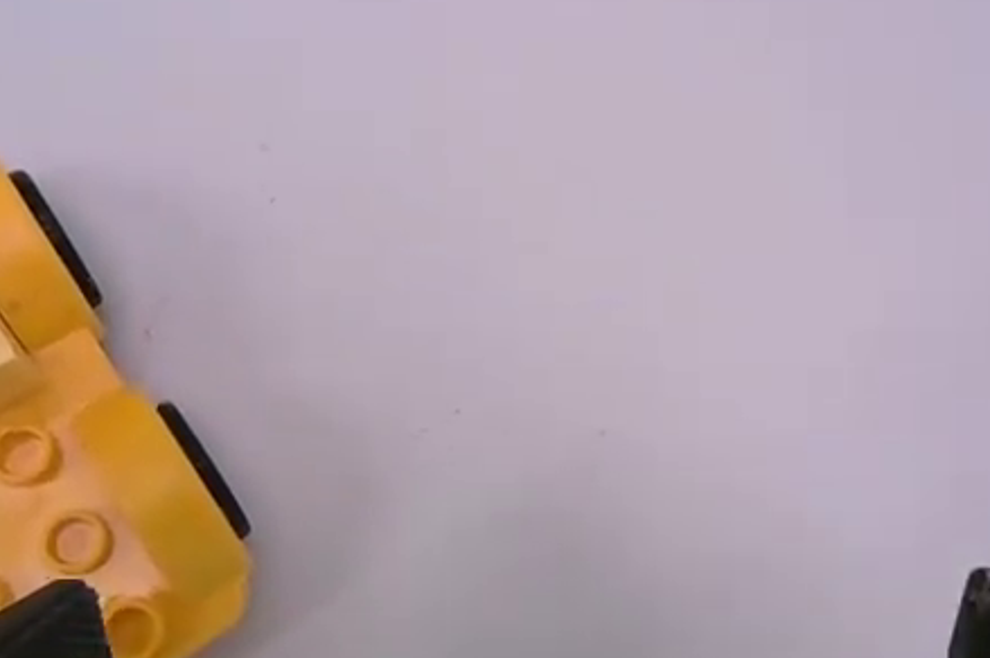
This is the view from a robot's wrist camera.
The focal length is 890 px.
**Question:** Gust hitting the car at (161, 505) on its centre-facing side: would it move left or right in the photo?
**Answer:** Left

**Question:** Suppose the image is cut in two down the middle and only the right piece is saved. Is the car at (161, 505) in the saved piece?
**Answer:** No

